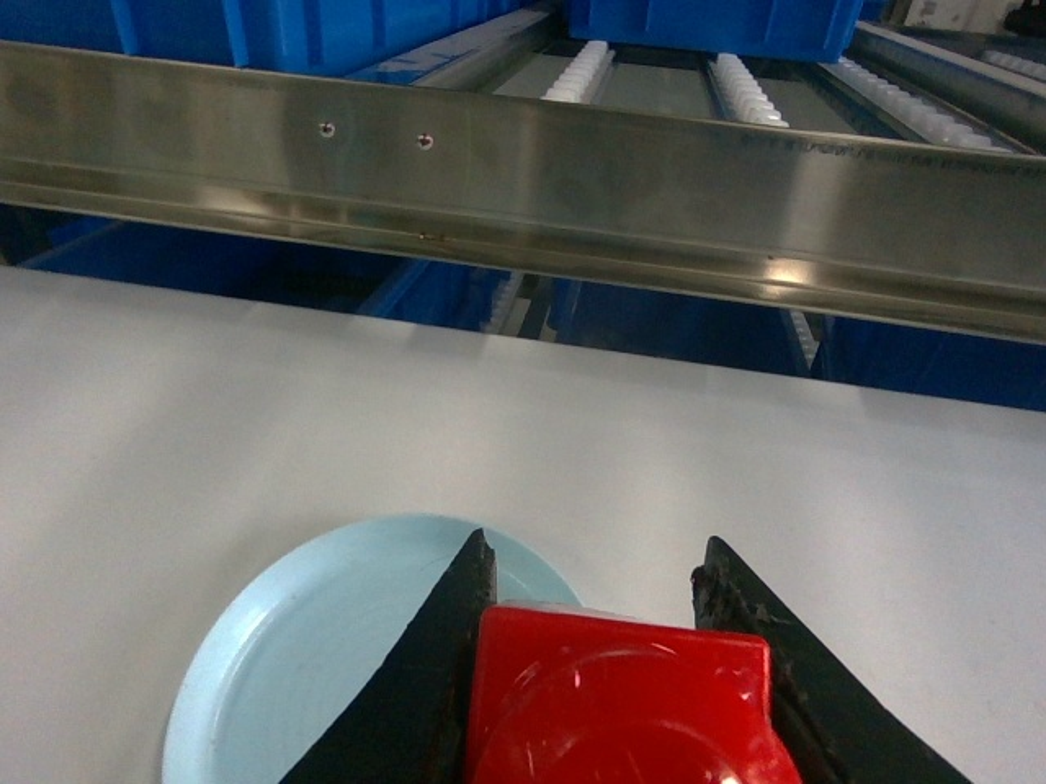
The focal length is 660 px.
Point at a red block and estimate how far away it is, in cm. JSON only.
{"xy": [630, 704], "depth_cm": 6.4}
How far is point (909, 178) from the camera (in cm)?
33.1
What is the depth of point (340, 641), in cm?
30.5
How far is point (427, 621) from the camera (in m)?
0.073
